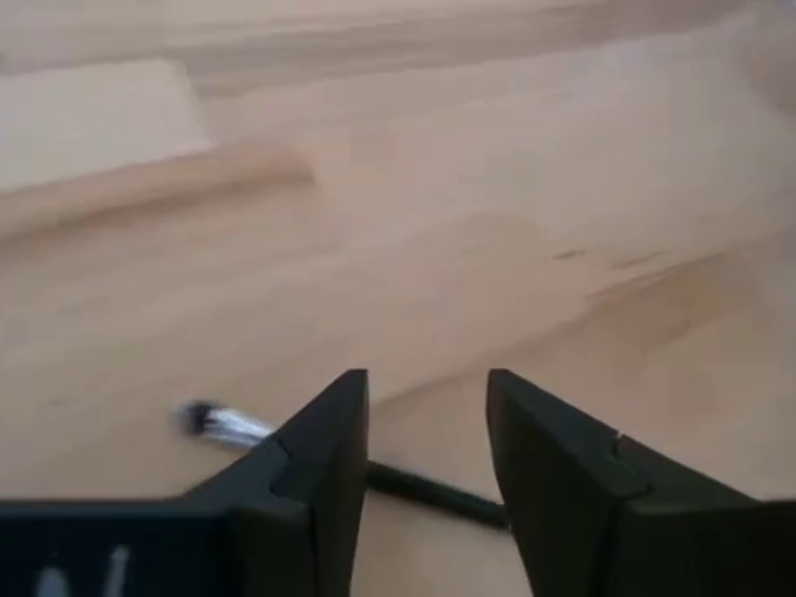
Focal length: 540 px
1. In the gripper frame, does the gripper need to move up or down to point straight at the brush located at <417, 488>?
down
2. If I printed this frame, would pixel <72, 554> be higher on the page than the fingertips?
no
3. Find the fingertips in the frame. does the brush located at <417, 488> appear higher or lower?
lower
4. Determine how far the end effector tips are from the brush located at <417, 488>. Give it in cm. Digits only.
3.5
